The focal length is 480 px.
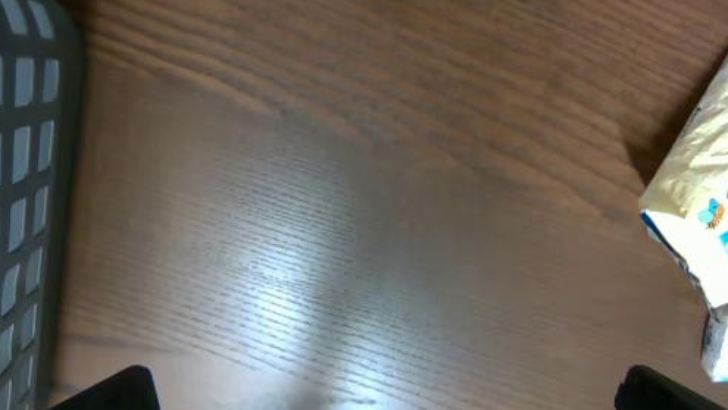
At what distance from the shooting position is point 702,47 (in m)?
0.29

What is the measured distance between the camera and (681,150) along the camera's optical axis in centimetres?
27.1

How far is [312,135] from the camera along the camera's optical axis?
0.991 feet

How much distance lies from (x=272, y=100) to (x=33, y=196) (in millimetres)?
138

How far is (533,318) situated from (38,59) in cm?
32.7

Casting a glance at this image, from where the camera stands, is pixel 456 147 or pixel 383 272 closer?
pixel 456 147

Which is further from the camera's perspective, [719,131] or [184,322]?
[184,322]

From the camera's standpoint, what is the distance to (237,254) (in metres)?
0.32

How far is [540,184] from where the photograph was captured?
308 millimetres

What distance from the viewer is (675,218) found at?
0.25 meters

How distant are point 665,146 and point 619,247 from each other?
0.07 m

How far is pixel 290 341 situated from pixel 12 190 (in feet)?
0.62

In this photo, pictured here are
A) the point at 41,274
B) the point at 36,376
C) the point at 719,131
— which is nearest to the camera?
the point at 719,131

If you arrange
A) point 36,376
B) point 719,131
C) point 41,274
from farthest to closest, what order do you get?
point 36,376
point 41,274
point 719,131

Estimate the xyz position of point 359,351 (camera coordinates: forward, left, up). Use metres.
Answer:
(0.340, 0.003, -0.106)

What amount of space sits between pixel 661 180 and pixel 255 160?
24.5 cm

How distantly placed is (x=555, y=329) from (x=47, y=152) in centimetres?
33.7

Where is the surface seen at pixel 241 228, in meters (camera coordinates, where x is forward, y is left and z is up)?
(0.318, 0.080, -0.016)

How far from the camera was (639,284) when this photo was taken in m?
0.33

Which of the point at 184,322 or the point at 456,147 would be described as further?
the point at 184,322

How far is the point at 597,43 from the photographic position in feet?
0.94

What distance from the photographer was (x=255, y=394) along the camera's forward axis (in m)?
0.35

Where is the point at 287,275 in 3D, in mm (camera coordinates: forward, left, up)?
(326, 52, -48)
